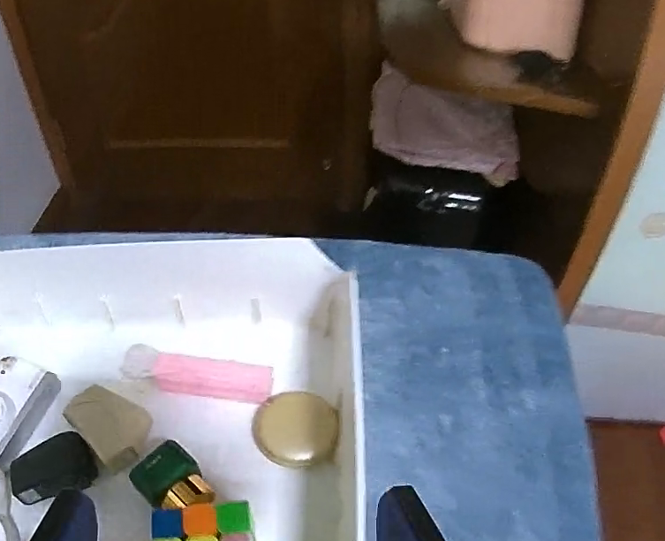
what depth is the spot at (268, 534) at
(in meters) Somewhere near 0.299 meters.
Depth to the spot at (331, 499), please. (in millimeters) About 304 millimeters from the camera.
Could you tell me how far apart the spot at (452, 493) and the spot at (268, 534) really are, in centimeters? Straight line: 11.8 centimeters.
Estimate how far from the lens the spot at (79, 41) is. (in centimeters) Roughly 117.6 centimeters from the viewpoint.
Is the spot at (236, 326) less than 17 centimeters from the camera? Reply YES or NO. NO
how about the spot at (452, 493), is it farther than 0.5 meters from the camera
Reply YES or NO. NO
